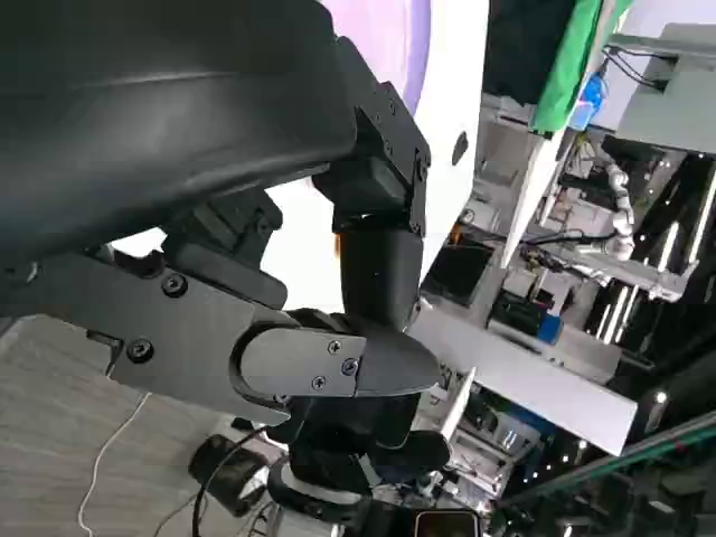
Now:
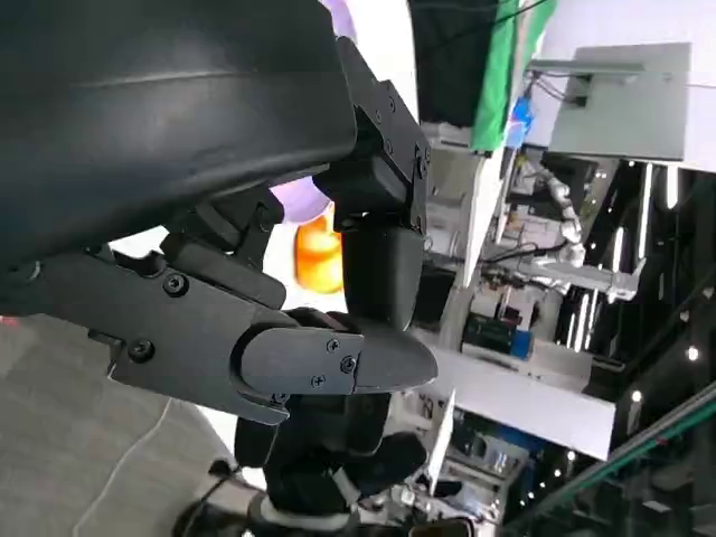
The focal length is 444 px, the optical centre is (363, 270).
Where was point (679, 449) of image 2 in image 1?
[696, 456]
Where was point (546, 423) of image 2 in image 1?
[562, 411]
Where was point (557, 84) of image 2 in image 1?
[636, 64]
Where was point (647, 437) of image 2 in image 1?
[664, 440]
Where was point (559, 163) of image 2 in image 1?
[623, 149]
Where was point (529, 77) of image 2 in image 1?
[607, 53]
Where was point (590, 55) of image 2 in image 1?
[680, 33]
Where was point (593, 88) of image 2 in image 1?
[677, 72]
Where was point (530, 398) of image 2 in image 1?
[550, 384]
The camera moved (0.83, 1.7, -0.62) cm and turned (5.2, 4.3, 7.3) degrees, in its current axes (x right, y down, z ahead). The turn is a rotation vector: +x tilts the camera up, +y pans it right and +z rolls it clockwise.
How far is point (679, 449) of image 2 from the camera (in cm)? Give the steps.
Same point in image 1: (696, 456)
Lens distortion: small
With the camera's turn undone = (696, 456) rotated by (-5.2, -4.3, -7.3) degrees = (680, 452)
Disparity in y = 452 − 449 = 3 px, too small to triangulate
Depth ≈ 338.0 cm
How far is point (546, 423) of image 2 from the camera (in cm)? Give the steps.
Same point in image 1: (562, 411)
Lens distortion: small
With the camera's turn undone = (562, 411) rotated by (-5.2, -4.3, -7.3) degrees = (547, 427)
Disparity in y = 427 − 423 = 4 px, too small to triangulate
Depth ≈ 277.9 cm
